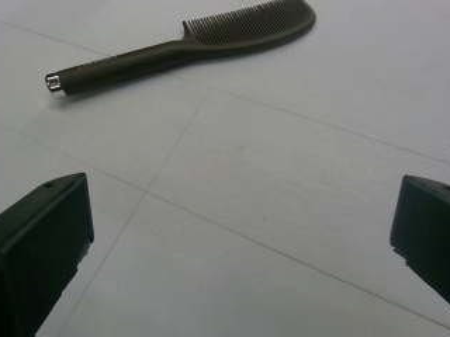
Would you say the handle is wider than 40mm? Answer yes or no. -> no
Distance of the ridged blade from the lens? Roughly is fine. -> 247mm
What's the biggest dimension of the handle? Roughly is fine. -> 111mm
